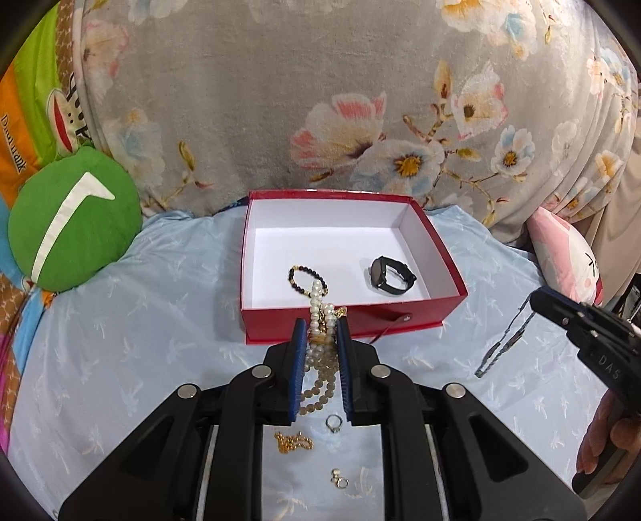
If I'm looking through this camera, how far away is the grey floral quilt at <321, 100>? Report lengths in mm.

371 millimeters, roughly.

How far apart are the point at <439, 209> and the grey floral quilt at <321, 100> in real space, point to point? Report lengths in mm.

About 423 millimeters apart.

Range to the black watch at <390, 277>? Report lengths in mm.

Approximately 445 millimeters.

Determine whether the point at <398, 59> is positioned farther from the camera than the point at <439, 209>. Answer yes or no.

no

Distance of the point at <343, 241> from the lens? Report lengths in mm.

Its depth is about 491 millimeters.

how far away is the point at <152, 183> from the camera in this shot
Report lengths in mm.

That's 452 millimeters.

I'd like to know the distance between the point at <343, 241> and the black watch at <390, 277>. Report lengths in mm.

Around 118 millimeters, point to point.

